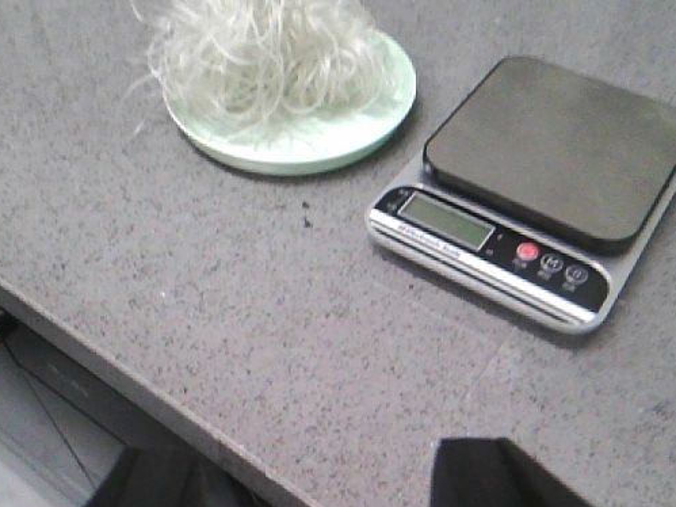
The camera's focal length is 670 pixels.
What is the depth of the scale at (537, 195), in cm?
39.9
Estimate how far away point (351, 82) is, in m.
0.47
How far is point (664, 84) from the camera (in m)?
0.52
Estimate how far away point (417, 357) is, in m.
0.37
